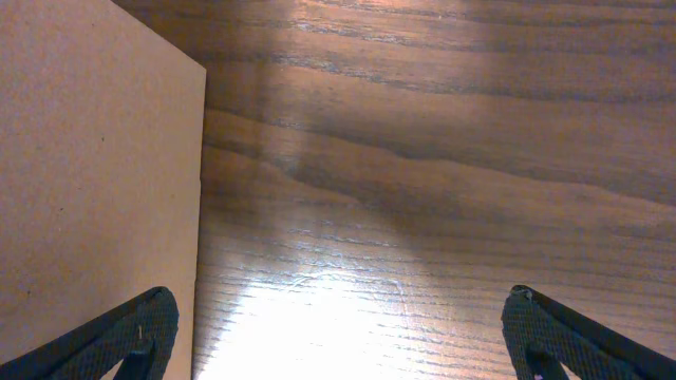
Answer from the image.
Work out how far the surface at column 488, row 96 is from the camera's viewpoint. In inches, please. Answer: 5.9 in
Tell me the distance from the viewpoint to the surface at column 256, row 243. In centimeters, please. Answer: 16.2 cm
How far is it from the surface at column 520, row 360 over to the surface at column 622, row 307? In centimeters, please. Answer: 10.2 cm
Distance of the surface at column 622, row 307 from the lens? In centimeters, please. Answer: 14.6 cm
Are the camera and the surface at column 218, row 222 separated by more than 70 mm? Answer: Yes
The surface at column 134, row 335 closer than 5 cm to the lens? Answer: No
